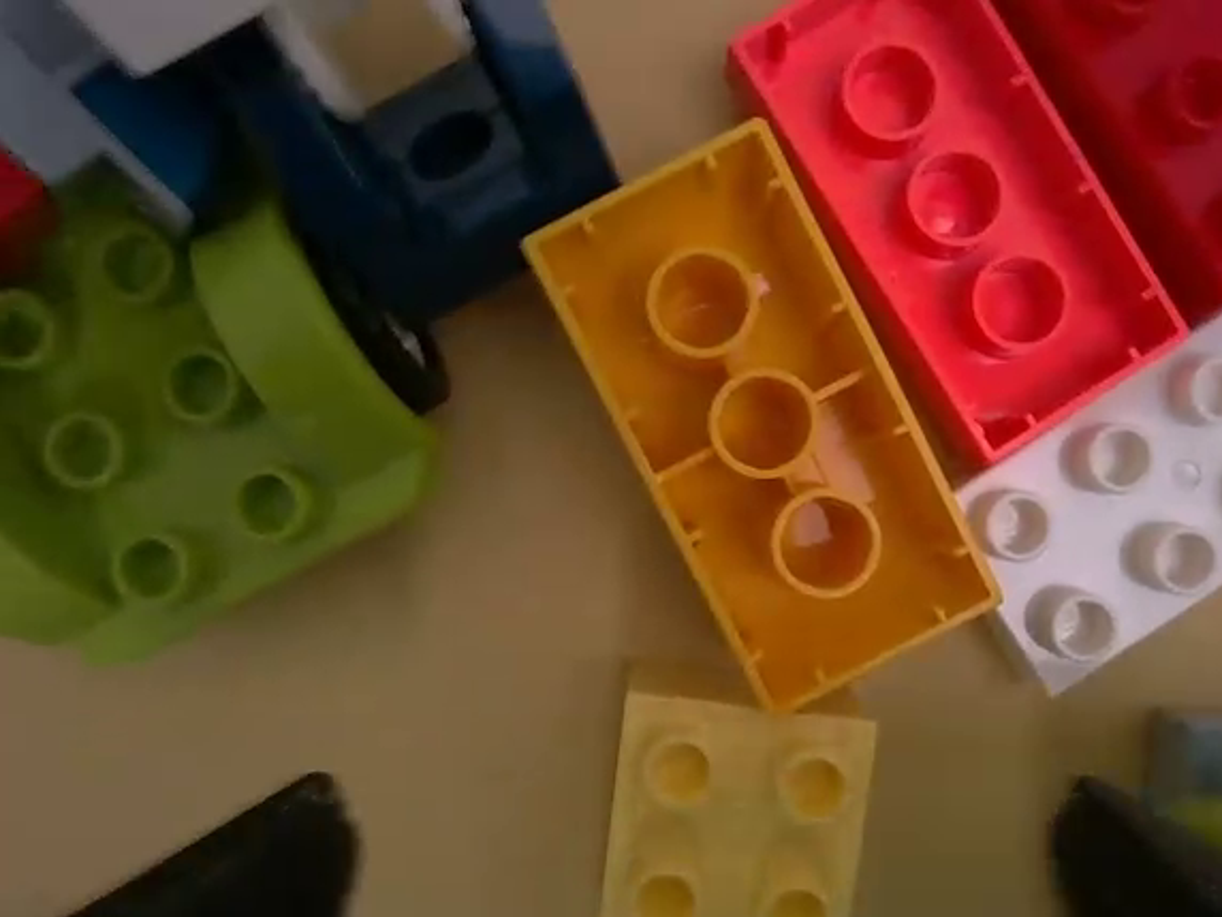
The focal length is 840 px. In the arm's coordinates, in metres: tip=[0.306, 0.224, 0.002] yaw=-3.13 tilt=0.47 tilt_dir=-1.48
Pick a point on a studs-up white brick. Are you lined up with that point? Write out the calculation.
Studs-up white brick: pixel (1210, 482)
Spot straight below the gripper: (700, 796)
Gap right in the image ≈ 0.070 m
Gap up in the image ≈ 0.040 m
Image right, in the arm's axes = (cos(yaw), sin(yaw)) = (cos(-3.13), sin(-3.13)) = (-1.000, -0.012)
Image up, in the arm's axes = (-sin(yaw), cos(yaw)) = (0.012, -1.000)
Move = gap right * image right + gap up * image up = 0.070 * (-1.000, -0.012) + 0.040 * (0.012, -1.000) = (-0.070, -0.041) m
Goal = tip + move = (0.306, 0.224) + (-0.070, -0.041) = (0.236, 0.183) m
Length of the move = sqrt((-0.070)^2 + (-0.041)^2) = 0.081 m
Lined up (within 0.02 m)? 0.081 >= 0.02, so no
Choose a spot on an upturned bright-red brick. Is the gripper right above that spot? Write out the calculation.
Upturned bright-red brick: pixel (915, 180)
Spot straight below the gripper: (700, 796)
Gap right in the image ≈ 0.029 m
Gap up in the image ≈ 0.081 m
Image right, in the arm's axes = (cos(yaw), sin(yaw)) = (cos(-3.13), sin(-3.13)) = (-1.000, -0.012)
Image up, in the arm's axes = (-sin(yaw), cos(yaw)) = (0.012, -1.000)
Move = gap right * image right + gap up * image up = 0.029 * (-1.000, -0.012) + 0.081 * (0.012, -1.000) = (-0.028, -0.081) m
Goal = tip + move = (0.306, 0.224) + (-0.028, -0.081) = (0.278, 0.143) m
Length of the move = sqrt((-0.028)^2 + (-0.081)^2) = 0.086 m
Lined up (within 0.02 m)? 0.086 >= 0.02, so no
